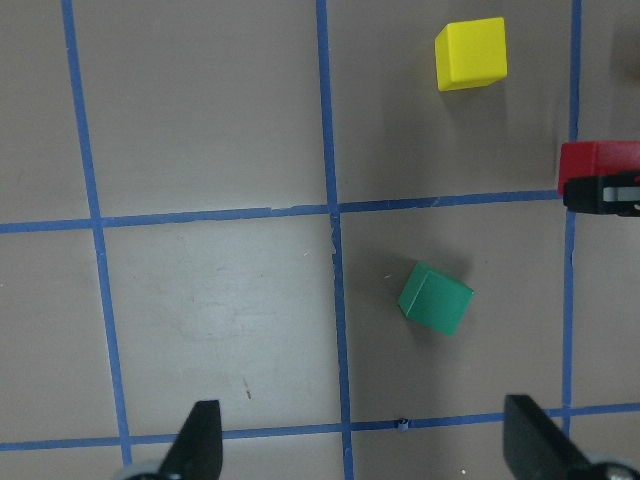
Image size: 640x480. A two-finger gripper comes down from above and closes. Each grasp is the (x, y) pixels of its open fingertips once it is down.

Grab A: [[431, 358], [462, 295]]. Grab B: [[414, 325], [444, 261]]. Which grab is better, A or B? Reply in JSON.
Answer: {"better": "B", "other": "finger_hits_object"}

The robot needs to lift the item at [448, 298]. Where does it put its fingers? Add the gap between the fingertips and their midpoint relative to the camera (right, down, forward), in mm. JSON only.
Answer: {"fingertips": [[416, 325], [446, 263]], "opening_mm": 70, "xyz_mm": [107, 56, 463]}

